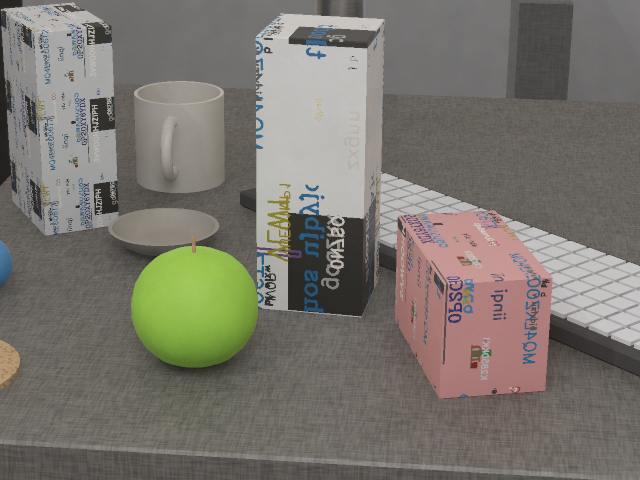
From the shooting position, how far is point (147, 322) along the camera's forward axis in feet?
3.17

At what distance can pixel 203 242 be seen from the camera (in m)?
1.17

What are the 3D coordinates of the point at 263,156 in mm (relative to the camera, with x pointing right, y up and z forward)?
(-38, 57, 1045)

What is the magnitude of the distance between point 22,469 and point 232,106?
0.73m

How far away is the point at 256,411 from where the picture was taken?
0.94 metres

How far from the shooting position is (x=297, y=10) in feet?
13.60

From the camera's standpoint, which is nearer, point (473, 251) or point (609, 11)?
point (473, 251)

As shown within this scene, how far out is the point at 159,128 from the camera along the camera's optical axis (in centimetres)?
130.2

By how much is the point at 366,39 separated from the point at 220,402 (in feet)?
0.84

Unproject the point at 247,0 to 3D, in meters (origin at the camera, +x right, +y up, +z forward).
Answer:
(-0.196, 0.646, 4.160)

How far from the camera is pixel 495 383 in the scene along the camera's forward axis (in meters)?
0.96

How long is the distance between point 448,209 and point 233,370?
0.31m

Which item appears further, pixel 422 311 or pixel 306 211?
pixel 306 211

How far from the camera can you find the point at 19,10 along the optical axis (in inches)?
48.47

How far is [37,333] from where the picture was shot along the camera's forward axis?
1.04m

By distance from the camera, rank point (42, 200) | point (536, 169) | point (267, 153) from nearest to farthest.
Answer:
point (267, 153)
point (42, 200)
point (536, 169)

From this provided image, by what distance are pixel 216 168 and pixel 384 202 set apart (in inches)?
6.49
